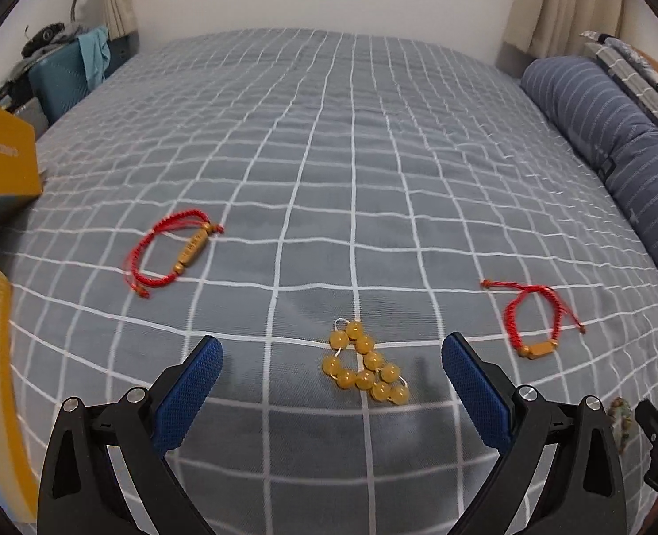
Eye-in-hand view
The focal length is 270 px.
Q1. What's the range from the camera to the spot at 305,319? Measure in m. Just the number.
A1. 0.151

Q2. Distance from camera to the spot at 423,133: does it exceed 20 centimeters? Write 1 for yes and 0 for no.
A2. 1

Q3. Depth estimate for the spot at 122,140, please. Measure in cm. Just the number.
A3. 29.1

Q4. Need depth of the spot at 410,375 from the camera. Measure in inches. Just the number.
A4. 5.2

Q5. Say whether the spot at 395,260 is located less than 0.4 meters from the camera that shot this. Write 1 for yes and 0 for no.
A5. 1

